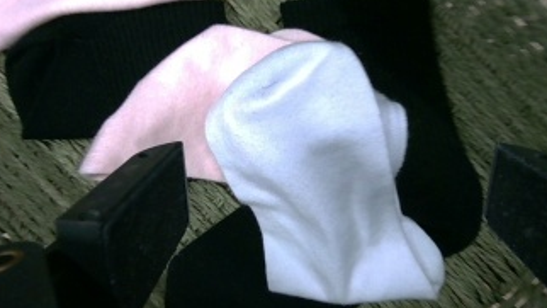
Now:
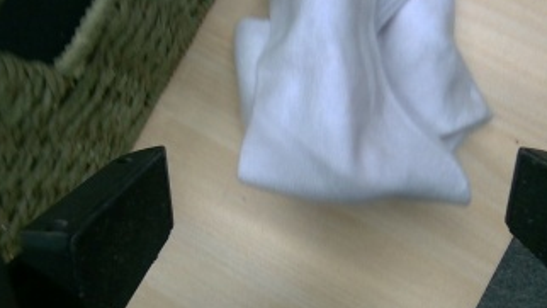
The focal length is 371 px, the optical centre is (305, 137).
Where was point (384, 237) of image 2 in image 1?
out of view
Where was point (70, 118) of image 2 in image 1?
out of view
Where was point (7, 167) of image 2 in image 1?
out of view
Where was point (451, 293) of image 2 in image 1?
out of view
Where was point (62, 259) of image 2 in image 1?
on the gripper
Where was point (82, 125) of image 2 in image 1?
out of view
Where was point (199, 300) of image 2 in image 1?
out of view
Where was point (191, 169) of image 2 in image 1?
out of view
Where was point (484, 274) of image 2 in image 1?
out of view
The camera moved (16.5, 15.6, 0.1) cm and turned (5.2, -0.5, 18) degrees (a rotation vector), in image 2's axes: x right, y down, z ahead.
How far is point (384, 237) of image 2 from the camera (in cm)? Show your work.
In image 1: out of view, so can't triangulate
Depth by eye ≈ 18.1 cm
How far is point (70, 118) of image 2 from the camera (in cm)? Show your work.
In image 1: out of view, so can't triangulate
Depth by eye ≈ 13.6 cm
